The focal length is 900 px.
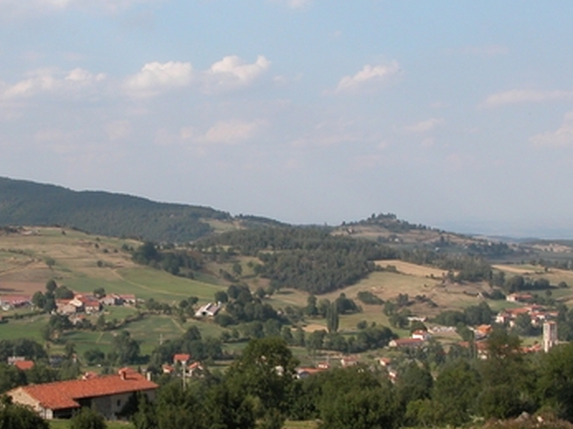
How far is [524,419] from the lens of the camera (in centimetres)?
7005

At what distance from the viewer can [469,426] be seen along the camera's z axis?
75.1m

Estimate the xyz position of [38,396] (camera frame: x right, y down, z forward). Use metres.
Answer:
(-19.50, 14.47, 69.14)

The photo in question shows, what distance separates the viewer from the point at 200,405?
184ft

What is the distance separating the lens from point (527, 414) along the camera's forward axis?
2854 inches

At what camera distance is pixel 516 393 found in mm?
78589

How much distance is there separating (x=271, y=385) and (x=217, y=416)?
17355mm

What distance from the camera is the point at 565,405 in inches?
3074

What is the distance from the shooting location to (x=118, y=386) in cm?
7620

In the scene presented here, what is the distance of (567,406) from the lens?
7811cm

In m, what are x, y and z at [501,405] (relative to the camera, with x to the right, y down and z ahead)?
(17.32, 15.70, 76.71)

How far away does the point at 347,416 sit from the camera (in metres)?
41.9

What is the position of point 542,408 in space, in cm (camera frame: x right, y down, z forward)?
(2040, 1577, 7619)
